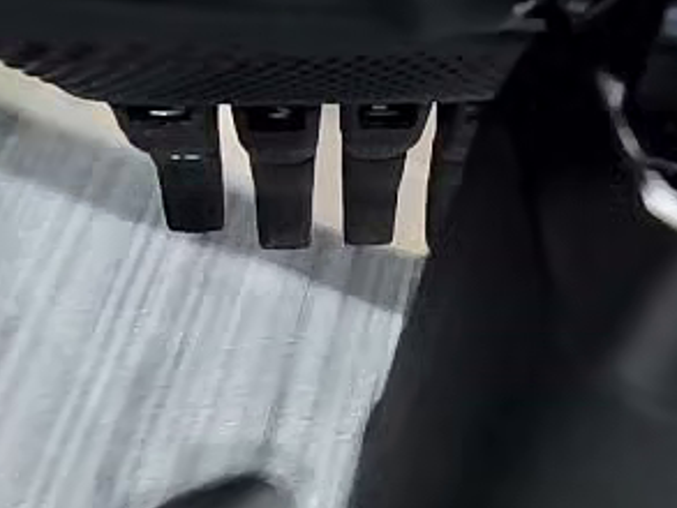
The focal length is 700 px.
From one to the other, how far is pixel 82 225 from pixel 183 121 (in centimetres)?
49.8

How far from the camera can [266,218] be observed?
0.164 meters

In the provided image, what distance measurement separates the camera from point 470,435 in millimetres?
66

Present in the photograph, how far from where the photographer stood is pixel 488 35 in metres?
0.064

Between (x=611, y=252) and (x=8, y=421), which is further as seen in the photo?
(x=8, y=421)

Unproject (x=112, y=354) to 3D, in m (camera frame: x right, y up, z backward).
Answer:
(-0.184, -0.080, -0.585)

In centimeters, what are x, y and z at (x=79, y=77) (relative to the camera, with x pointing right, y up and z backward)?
(-3.3, 2.2, -8.7)

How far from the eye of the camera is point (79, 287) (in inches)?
23.01

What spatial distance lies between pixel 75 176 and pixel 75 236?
5.2 cm

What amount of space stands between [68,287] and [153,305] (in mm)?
70

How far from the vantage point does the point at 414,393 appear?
72 millimetres

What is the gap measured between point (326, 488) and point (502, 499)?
0.595 m

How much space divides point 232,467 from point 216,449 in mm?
20

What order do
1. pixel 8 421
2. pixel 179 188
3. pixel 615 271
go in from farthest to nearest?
1. pixel 8 421
2. pixel 179 188
3. pixel 615 271

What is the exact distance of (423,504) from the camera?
0.072m

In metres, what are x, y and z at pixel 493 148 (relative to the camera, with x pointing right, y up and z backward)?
(0.014, 0.010, -0.063)

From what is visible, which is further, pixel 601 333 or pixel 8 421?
pixel 8 421

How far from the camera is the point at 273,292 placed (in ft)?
2.097

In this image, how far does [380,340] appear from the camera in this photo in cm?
66.8

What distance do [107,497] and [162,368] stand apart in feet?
0.336

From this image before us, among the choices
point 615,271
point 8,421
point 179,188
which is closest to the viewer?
point 615,271

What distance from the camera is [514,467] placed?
63mm

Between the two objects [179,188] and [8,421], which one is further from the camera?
[8,421]
